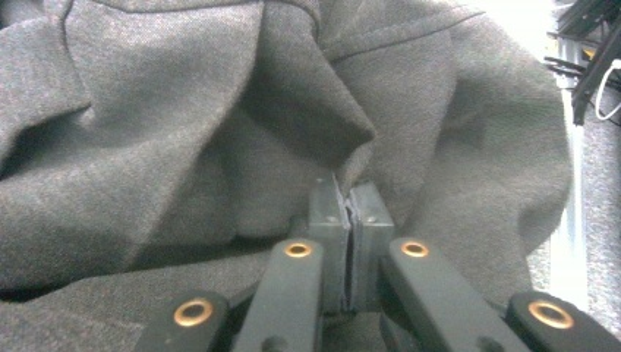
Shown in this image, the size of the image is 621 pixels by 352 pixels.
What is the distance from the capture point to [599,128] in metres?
1.01

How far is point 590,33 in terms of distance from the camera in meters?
1.12

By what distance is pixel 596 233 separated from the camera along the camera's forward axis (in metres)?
0.89

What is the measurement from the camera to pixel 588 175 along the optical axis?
3.107ft

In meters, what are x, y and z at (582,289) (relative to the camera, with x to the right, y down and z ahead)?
(0.714, 0.299, 0.830)

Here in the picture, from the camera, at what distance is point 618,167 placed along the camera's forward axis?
3.158ft

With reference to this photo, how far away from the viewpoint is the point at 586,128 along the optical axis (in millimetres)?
1003

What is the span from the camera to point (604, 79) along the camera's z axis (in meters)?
1.01

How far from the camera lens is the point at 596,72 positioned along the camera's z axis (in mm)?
1014

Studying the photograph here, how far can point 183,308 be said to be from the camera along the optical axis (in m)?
0.06

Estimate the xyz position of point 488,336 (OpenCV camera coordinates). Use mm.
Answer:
(28, 25, 50)
